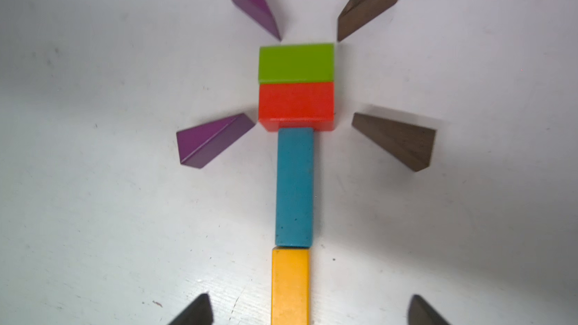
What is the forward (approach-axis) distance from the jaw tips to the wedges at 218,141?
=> About 126 mm along the axis.
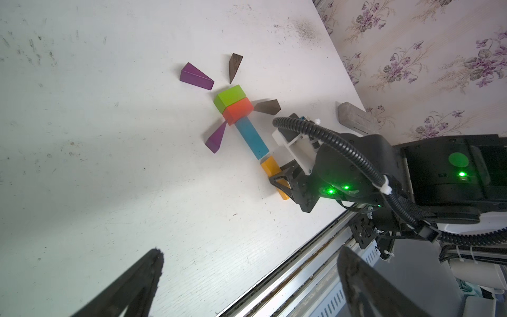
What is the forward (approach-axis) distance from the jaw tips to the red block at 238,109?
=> About 306 mm along the axis.
